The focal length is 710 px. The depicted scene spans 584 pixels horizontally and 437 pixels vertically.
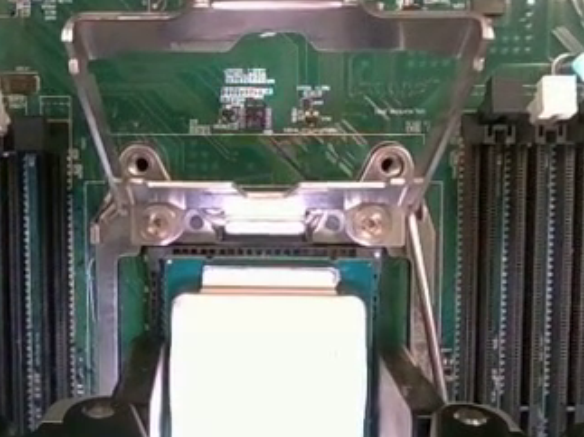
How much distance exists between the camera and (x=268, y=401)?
0.155 meters

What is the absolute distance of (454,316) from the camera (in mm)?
167

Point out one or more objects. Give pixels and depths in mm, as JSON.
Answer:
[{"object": "socket", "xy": [266, 255], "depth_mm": 158}]

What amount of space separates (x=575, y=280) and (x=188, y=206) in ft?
0.287

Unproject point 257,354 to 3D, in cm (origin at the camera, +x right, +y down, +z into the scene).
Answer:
(-0.8, 2.9, 15.3)

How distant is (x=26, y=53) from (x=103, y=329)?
2.59 inches

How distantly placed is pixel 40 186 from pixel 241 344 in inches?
2.24

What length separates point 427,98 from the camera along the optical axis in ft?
0.529

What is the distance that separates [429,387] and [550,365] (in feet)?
0.159

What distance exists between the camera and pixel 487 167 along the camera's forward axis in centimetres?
16.1

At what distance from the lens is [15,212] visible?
156mm

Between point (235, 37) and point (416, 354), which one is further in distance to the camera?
point (416, 354)

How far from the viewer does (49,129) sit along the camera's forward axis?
14.2 centimetres

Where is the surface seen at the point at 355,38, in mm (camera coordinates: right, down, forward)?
(9, -26, 102)

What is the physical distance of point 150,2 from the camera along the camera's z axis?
154 mm

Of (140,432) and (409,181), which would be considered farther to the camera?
(409,181)

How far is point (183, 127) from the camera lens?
159 mm
